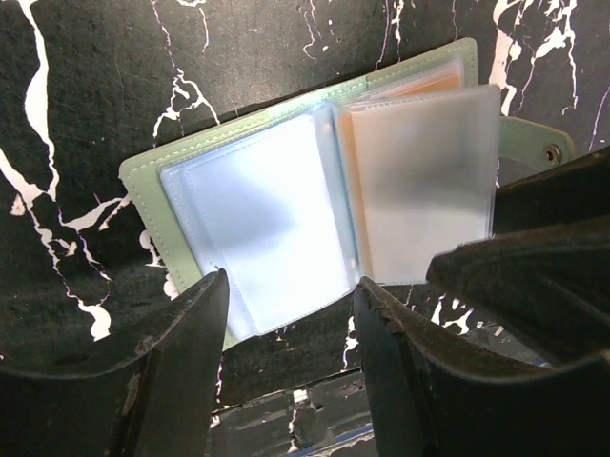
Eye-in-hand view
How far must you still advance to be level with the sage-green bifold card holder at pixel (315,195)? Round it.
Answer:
0.05 metres
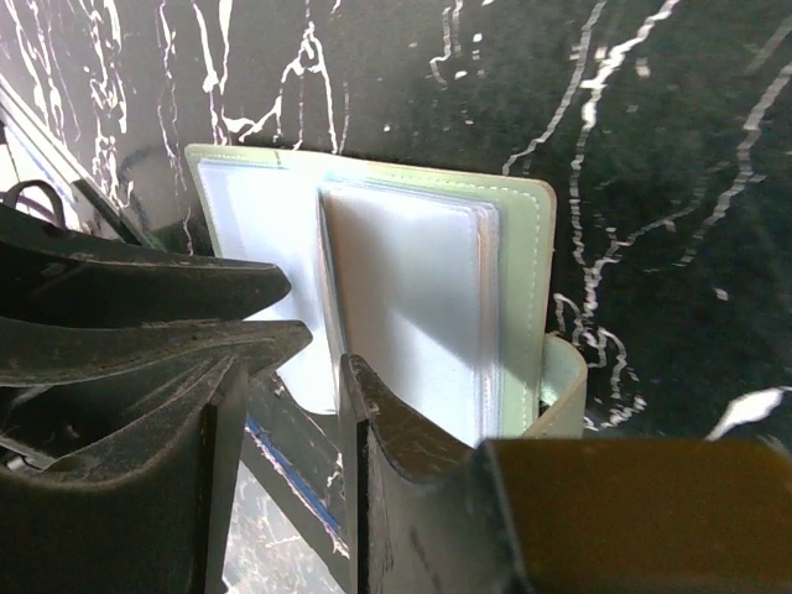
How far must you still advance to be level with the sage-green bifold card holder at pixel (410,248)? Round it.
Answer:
0.03 metres
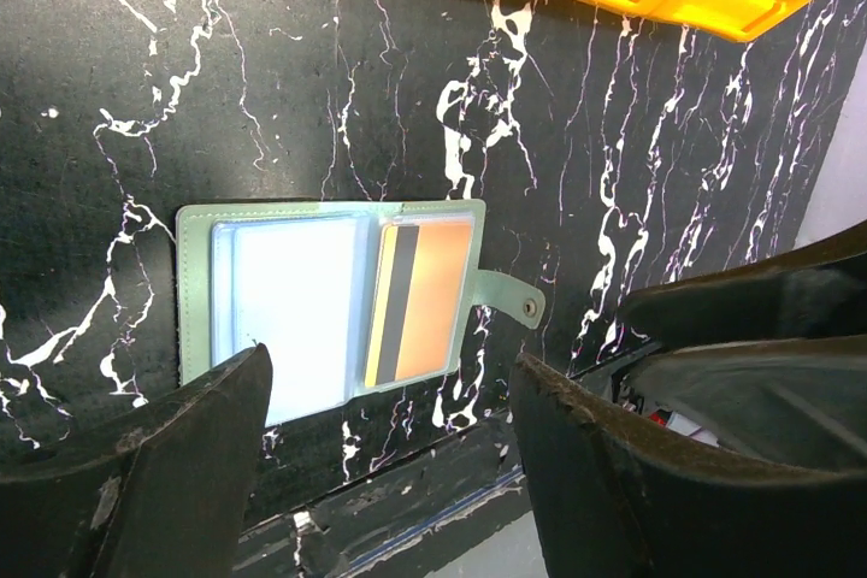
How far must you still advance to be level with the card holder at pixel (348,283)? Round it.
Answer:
0.08 metres
